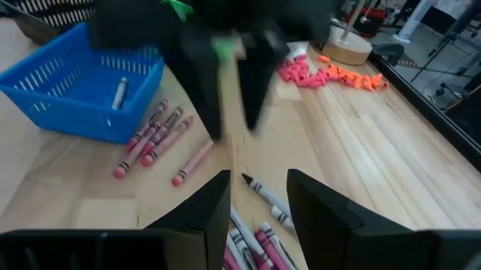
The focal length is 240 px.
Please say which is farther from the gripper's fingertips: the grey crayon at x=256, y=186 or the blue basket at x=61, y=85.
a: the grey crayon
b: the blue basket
b
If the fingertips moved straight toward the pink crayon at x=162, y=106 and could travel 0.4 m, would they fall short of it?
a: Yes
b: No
b
